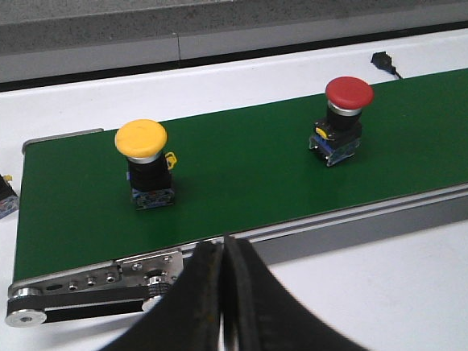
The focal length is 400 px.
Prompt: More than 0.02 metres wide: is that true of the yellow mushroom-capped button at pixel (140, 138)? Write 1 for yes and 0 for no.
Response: 1

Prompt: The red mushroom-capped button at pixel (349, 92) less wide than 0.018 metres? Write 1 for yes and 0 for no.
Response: 0

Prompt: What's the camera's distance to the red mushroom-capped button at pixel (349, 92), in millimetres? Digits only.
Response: 324

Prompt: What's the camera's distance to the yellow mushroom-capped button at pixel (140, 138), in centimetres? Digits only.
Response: 29

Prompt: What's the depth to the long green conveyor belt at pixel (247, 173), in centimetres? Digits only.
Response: 37

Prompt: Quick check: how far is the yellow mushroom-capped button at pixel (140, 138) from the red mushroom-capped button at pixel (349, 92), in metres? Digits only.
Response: 0.17

